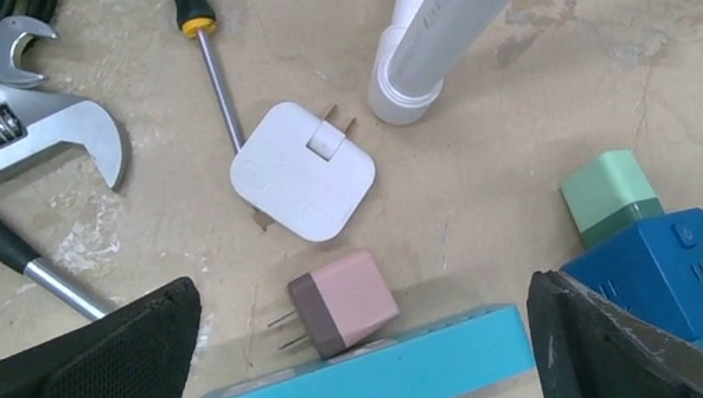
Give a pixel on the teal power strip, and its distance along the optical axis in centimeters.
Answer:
(418, 366), 27.1 centimeters

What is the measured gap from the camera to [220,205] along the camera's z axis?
32.0 cm

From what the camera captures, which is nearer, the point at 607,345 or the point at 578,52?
the point at 607,345

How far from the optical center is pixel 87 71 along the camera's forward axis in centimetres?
32.2

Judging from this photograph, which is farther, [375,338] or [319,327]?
[375,338]

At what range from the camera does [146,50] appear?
327 millimetres

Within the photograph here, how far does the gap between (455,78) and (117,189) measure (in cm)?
19.4

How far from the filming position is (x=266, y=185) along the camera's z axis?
0.303 meters

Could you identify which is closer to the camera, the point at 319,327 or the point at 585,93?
the point at 319,327

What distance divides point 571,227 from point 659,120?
0.094 m

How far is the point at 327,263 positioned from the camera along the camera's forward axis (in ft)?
0.983

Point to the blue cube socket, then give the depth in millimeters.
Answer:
(675, 276), 260 millimeters

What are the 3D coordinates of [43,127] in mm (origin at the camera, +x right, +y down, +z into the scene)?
(-147, -35, 299)

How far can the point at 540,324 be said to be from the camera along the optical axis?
0.134 metres

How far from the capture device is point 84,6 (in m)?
0.327

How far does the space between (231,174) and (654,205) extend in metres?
0.214

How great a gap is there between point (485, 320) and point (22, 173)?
0.783 ft

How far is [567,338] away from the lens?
0.376ft

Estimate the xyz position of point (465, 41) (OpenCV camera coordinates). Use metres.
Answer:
(0.044, -0.061, 0.225)
